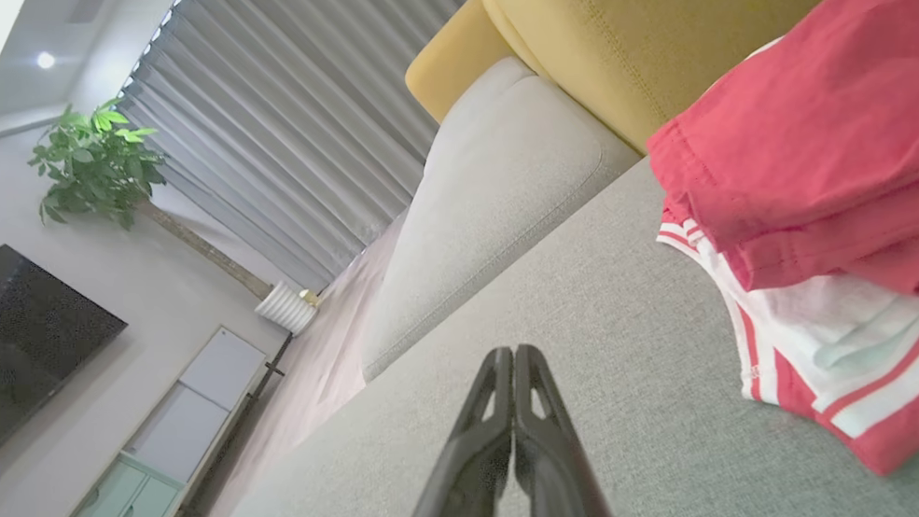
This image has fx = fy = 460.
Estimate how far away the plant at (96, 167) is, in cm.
283.4
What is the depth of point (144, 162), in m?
2.882
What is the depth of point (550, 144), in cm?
73.0
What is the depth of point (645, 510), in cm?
19.4
